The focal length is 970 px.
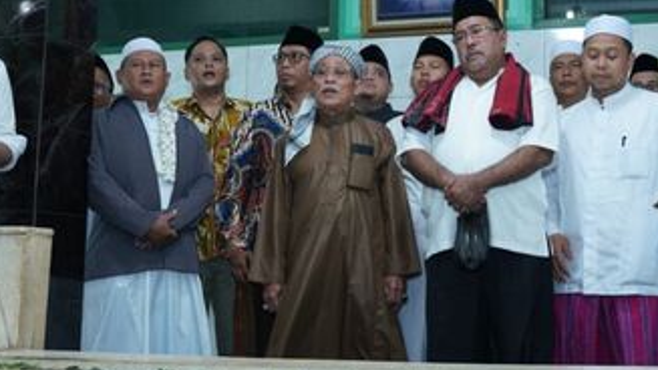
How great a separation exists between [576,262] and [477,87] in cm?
71

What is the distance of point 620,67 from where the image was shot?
3363 millimetres

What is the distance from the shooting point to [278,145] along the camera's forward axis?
3.54 metres

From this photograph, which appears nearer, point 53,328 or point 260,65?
point 53,328

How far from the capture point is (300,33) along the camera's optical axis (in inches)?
183

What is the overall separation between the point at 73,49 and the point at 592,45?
1903 mm

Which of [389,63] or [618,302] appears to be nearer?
[618,302]

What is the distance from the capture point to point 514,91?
318 centimetres

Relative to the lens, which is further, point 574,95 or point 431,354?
point 574,95

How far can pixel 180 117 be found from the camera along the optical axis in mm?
3928

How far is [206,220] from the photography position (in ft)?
13.8

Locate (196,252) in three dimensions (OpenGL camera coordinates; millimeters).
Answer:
(-499, -256, -3801)

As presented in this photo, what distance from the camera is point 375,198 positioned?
11.4 feet

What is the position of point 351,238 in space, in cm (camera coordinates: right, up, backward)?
(8, -18, -337)

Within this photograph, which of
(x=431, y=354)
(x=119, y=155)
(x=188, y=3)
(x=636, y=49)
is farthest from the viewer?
(x=188, y=3)

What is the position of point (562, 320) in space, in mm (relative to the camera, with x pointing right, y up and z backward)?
(823, -481, -3351)

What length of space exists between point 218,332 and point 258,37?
90.1 inches

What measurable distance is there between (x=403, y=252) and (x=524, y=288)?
0.51m

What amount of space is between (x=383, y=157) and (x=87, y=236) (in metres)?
1.22

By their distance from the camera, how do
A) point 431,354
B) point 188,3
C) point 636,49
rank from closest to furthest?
point 431,354 → point 636,49 → point 188,3

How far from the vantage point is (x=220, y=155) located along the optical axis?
4324mm

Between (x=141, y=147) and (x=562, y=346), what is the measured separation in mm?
1745

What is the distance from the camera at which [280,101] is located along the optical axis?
435cm
